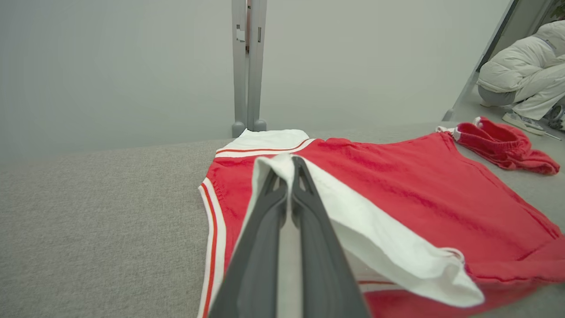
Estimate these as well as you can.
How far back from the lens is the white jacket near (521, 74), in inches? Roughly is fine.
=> 64 in.
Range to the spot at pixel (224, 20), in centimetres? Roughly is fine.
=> 50 cm.
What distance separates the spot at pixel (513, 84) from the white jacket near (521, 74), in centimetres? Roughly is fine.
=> 10 cm.
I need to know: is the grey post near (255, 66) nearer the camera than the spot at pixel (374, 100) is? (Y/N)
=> Y.
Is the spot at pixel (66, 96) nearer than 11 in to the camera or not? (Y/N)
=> N.
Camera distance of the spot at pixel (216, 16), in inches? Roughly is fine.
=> 19 in.
